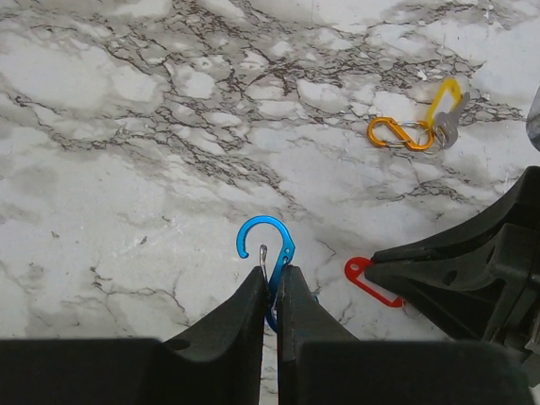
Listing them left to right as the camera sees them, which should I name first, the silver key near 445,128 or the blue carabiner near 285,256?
The blue carabiner.

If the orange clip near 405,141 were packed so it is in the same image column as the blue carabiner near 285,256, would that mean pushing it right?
No.

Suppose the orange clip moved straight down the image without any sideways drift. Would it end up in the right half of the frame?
Yes.

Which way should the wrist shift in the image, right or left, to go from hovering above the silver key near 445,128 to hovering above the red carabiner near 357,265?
Left.

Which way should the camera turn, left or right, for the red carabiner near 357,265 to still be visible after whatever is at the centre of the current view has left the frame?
Right.

